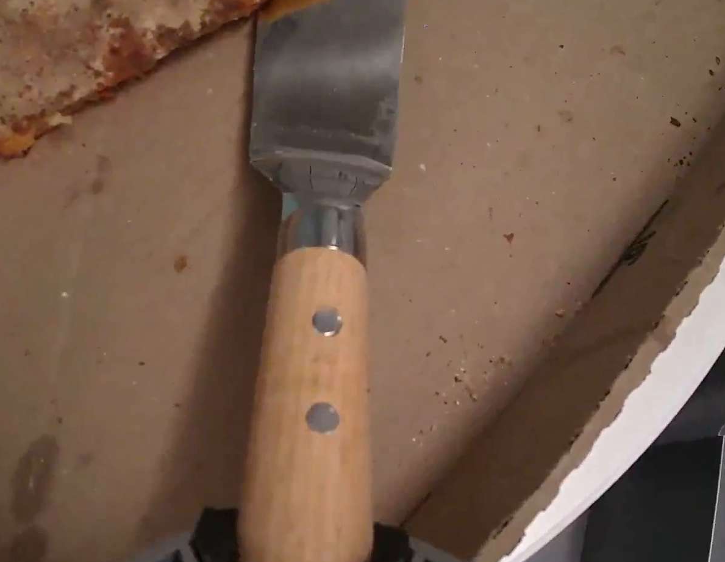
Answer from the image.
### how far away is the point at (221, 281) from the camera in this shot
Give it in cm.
17.3 centimetres, roughly.

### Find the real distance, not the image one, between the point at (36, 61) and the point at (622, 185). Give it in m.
About 0.198 metres apart.

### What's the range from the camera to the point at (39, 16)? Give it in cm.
Approximately 17.7 centimetres.

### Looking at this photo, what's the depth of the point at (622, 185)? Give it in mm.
215 millimetres from the camera.

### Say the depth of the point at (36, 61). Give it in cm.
About 17.4 centimetres from the camera.

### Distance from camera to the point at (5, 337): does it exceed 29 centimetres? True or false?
False.

